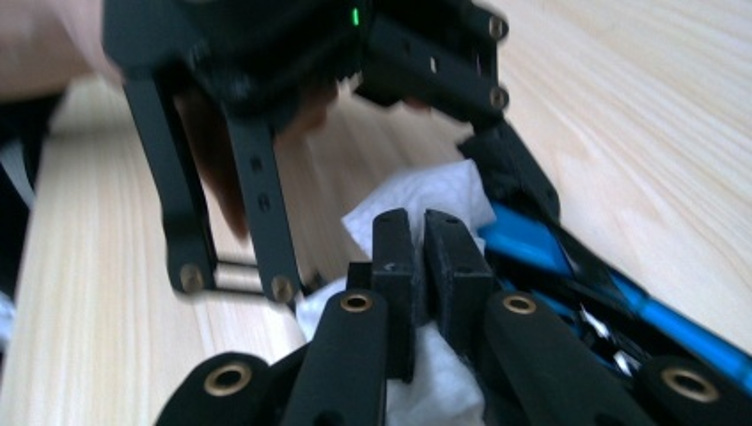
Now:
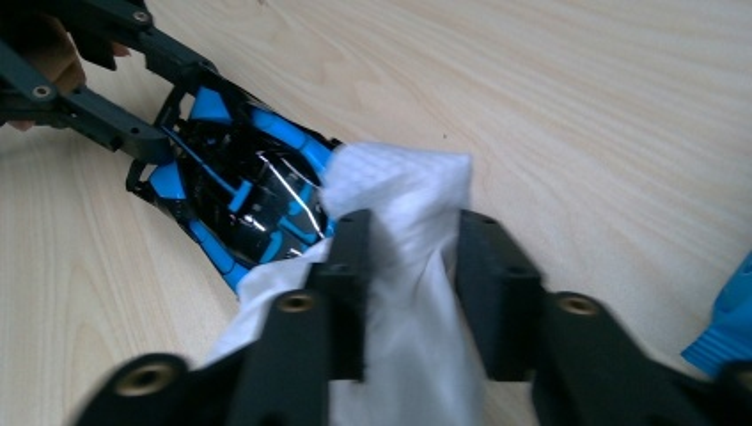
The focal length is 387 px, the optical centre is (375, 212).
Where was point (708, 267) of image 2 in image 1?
out of view
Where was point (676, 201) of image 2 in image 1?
out of view
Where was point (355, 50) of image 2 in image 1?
[606, 146]
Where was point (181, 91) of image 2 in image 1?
moved
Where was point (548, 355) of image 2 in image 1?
on the gripper
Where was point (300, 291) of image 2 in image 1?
on the gripper
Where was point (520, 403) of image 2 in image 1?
out of view
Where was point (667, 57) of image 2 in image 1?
out of view
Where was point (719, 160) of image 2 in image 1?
out of view
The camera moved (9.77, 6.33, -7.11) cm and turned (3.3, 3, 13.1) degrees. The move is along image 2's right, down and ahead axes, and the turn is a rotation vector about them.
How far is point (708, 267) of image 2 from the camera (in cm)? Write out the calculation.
In image 1: out of view, so can't triangulate
Estimated depth ≈ 12.1 cm
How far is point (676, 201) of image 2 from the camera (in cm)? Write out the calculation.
In image 1: out of view, so can't triangulate
Estimated depth ≈ 13.6 cm
